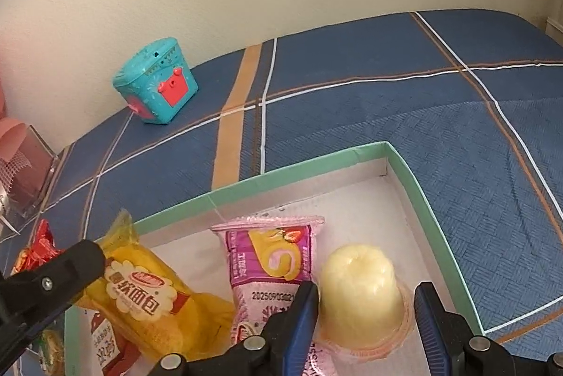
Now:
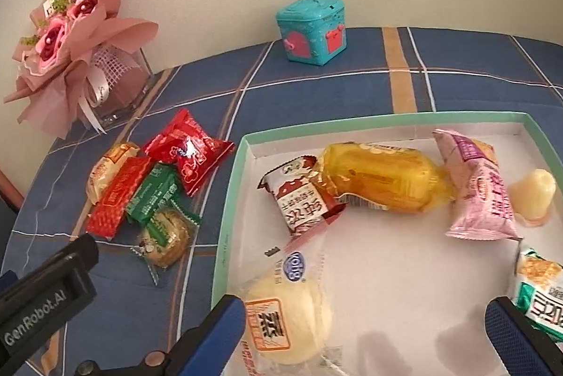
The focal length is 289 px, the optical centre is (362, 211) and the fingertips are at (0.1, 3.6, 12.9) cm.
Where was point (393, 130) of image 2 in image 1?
[191, 221]
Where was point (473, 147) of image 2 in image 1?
[244, 259]
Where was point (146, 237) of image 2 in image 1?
[42, 355]
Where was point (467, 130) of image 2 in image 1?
[295, 194]
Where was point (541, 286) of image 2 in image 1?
out of view
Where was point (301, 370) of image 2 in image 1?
out of view
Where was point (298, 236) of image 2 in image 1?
out of view
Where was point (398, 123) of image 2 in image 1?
[197, 210]
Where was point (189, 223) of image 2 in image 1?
[59, 346]
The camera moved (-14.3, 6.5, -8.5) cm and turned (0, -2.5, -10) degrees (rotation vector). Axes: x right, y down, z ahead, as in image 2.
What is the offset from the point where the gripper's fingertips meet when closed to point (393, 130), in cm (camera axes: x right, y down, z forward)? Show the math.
In image 1: (191, 221)
Lens distortion: too large to triangulate
Depth by eye ≈ 27.0 cm
Right of the camera ≈ 3.0 cm
Down from the camera ≈ -7.8 cm
From the fingertips = (right, down, depth) - fingertips = (3.0, -7.8, 27.0) - (0.1, 3.6, 12.9) = (2.9, -11.4, 14.1) cm
If I closed now, would that point be between the fingertips? no
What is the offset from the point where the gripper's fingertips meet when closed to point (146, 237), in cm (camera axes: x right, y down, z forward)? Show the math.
In image 1: (42, 355)
Lens distortion: too large to triangulate
Depth by eye ≈ 22.0 cm
Right of the camera ≈ -20.7 cm
Down from the camera ≈ 2.5 cm
From the fingertips = (right, down, depth) - fingertips = (-20.7, 2.5, 22.0) - (0.1, 3.6, 12.9) = (-20.8, -1.1, 9.1) cm
If I closed now, would that point be between the fingertips? no
